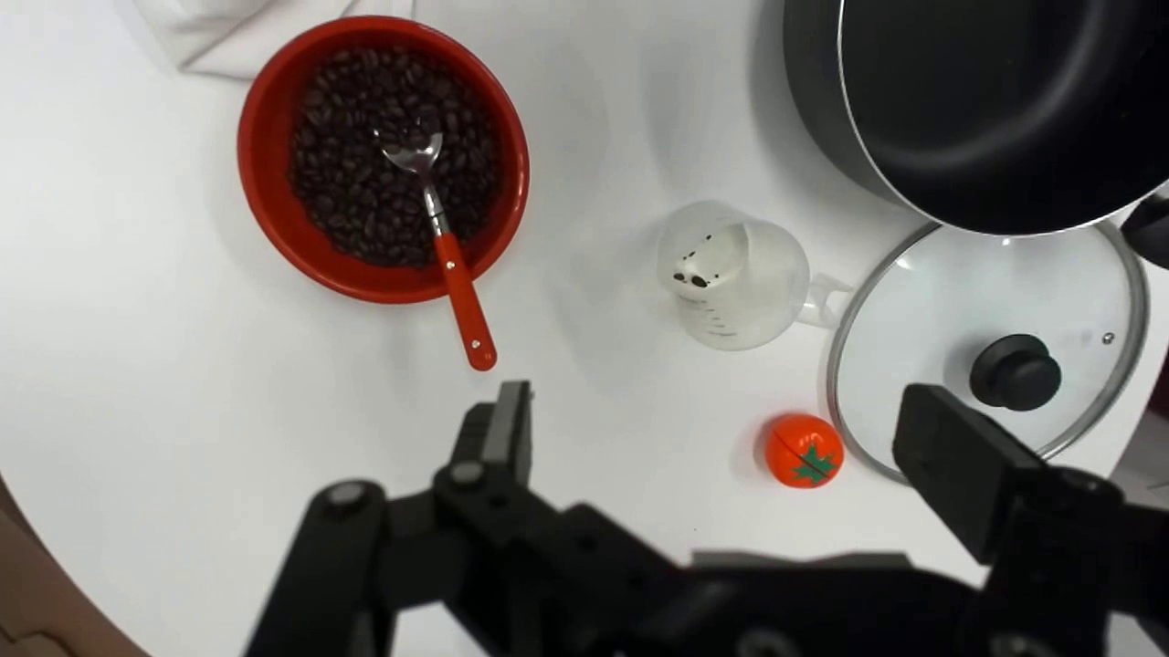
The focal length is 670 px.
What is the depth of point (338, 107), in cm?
40.2
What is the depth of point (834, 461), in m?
0.514
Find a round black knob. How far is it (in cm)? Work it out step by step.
Position in the image: (1016, 375)
Endpoints: (979, 400), (1048, 353)
Span in pixels = √((1048 − 979)² + (400 − 353)²) = 83 px
Actual span ≈ 5.9 cm
Distance from the camera = focal length × actual span / span in pixels = 670 × 5.9 / 83 = 47.6 cm
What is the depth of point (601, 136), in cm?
45.2
